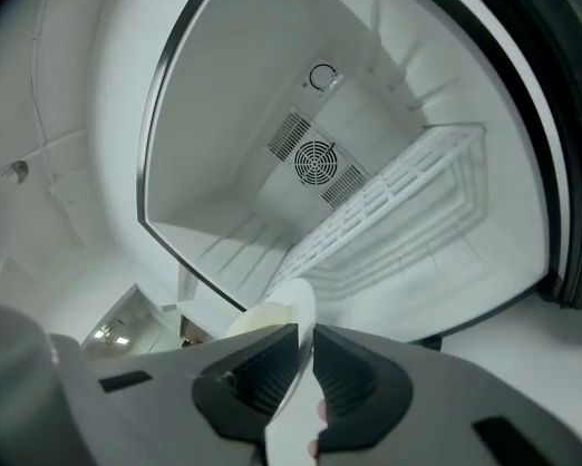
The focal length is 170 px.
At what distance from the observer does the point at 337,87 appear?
22.5 centimetres

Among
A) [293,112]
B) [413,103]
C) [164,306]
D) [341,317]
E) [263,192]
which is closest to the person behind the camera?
[413,103]

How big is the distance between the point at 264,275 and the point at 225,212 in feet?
0.500

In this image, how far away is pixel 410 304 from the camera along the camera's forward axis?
212 mm

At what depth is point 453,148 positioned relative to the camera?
3.97 inches

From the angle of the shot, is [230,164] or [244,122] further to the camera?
[230,164]

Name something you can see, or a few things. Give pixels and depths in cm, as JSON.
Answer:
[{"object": "round fan grille", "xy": [313, 163], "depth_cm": 30.0}]

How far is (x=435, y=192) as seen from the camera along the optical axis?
248 millimetres

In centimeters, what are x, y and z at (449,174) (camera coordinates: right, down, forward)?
(27.2, -10.8, 21.4)

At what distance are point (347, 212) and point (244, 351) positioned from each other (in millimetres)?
208

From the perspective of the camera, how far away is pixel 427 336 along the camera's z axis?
0.530 ft

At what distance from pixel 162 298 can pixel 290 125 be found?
2.556 m

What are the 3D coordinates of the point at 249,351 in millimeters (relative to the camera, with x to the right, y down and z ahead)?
(-20, 53, 65)

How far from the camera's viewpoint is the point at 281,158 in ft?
1.062

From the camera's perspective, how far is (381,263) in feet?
1.096

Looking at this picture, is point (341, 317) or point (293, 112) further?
point (341, 317)

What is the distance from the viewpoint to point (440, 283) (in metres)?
0.188

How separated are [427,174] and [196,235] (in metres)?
0.324
